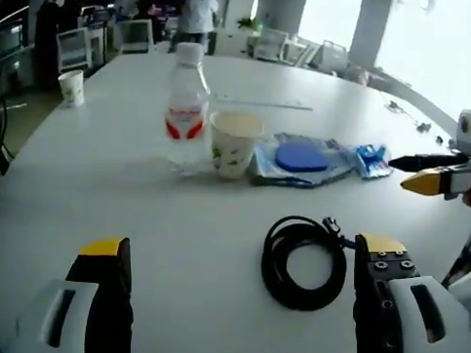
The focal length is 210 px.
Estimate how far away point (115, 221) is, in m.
0.207
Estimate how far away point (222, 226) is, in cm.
23.5
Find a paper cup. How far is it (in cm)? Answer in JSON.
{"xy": [230, 142], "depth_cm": 25.5}
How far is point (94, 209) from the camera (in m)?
0.211
